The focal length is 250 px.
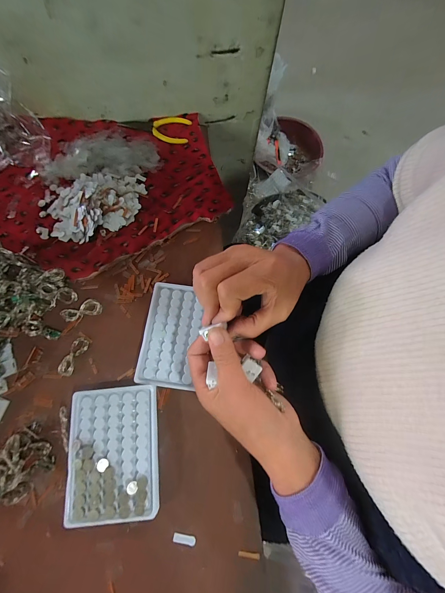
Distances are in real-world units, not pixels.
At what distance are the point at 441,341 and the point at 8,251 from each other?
0.485 metres

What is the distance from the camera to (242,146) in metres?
0.525

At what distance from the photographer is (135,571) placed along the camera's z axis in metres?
0.259

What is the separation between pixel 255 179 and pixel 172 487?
4.091ft

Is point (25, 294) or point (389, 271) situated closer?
point (389, 271)

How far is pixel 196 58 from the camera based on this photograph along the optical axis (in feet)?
1.181

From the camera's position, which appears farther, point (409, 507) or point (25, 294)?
point (25, 294)

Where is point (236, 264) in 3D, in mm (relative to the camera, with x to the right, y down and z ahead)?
(12, -28, 225)

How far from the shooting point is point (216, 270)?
0.739ft

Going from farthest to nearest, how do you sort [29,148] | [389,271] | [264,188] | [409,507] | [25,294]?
[264,188] → [29,148] → [25,294] → [389,271] → [409,507]

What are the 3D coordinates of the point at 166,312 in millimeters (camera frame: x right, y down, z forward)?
(-74, 21, 334)

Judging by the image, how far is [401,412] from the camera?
0.190 metres

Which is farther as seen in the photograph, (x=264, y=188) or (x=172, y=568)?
(x=264, y=188)

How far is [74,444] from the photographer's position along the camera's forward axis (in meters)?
0.279

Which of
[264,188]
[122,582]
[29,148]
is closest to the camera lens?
[122,582]

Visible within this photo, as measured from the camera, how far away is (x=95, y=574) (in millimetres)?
255

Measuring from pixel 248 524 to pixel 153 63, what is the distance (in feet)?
2.008

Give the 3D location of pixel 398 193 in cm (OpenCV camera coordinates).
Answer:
(22.2, -13.1, 32.4)

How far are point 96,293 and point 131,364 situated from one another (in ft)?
0.359

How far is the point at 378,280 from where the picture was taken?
0.233m

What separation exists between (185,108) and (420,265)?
433mm

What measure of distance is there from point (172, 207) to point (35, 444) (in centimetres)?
35.1

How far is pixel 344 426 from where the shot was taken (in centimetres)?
23.3
